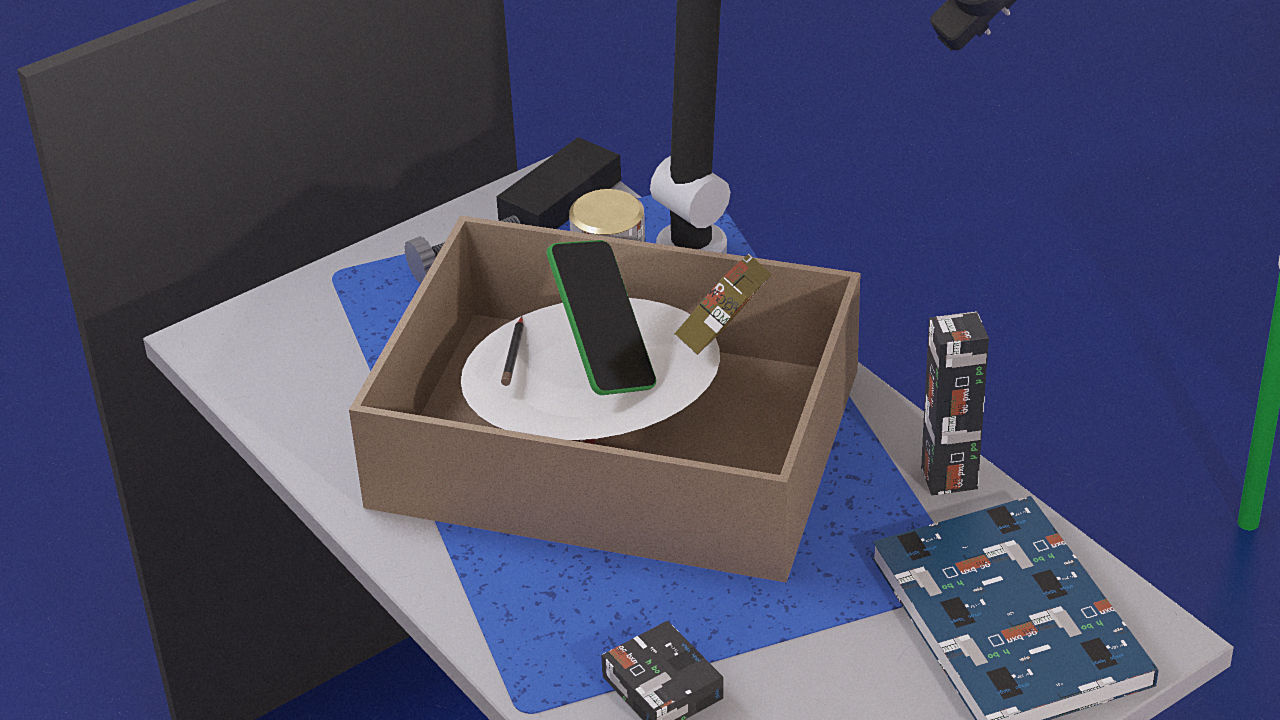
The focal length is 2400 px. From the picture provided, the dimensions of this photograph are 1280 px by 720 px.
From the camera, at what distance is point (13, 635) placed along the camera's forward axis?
316.5cm

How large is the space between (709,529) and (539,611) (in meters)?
0.165

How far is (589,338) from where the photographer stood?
2185 millimetres

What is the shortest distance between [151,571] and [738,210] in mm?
1358

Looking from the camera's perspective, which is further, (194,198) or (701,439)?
(194,198)

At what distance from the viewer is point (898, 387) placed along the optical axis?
348.7 centimetres

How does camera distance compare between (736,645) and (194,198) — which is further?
(194,198)

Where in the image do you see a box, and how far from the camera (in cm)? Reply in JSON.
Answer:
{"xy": [559, 184], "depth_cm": 254.1}

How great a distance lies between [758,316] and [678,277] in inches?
3.39

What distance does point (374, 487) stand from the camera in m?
2.194

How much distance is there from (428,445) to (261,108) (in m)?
0.575

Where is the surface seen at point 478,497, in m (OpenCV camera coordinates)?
(-0.145, 0.124, 2.164)

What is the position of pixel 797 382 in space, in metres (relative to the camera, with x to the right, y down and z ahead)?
(0.152, 0.022, 2.327)

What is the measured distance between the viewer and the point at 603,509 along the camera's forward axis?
2.129 metres

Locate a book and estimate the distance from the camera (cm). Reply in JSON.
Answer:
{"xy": [1013, 615], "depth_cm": 205.2}

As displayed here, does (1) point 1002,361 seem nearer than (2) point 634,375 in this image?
No

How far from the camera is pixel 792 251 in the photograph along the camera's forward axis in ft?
12.294

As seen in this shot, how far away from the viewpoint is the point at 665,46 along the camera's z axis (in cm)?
421.8

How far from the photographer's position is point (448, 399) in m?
2.326
